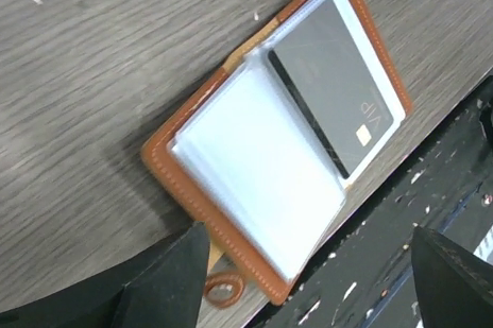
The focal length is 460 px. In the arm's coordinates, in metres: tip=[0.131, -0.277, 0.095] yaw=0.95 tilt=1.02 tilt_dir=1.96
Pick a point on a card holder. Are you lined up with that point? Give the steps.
Card holder: at (186, 186)
Spot straight below the gripper: (211, 214)
Offset right in the image ≈ -0.011 m
Offset up in the image ≈ 0.013 m
Image right, in the arm's axes = (cos(yaw), sin(yaw)) = (cos(0.95), sin(0.95)) = (0.582, 0.813)
Image up, in the arm's axes = (-sin(yaw), cos(yaw)) = (-0.813, 0.582)
Move = offset right · image right + offset up · image up = -0.011 · (0.582, 0.813) + 0.013 · (-0.813, 0.582) = (-0.017, -0.001) m
New position = tip + move = (0.131, -0.277) + (-0.017, -0.001) = (0.114, -0.278) m
Length of the move = √((-0.017)² + (-0.001)²) = 0.017 m
Lined up (within 0.02 m)? 0.017 < 0.02, so yes
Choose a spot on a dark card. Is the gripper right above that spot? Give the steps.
Dark card: at (315, 56)
Spot straight below the gripper: (211, 214)
Offset right in the image ≈ 0.064 m
Offset up in the image ≈ 0.076 m
Image right, in the arm's axes = (cos(yaw), sin(yaw)) = (cos(0.95), sin(0.95)) = (0.582, 0.813)
Image up, in the arm's axes = (-sin(yaw), cos(yaw)) = (-0.813, 0.582)
Move = offset right · image right + offset up · image up = 0.064 · (0.582, 0.813) + 0.076 · (-0.813, 0.582) = (-0.025, 0.096) m
New position = tip + move = (0.131, -0.277) + (-0.025, 0.096) = (0.106, -0.181) m
Length of the move = √((-0.025)² + 0.096²) = 0.099 m
Lined up (within 0.02 m)? 0.099 ≥ 0.02, so no
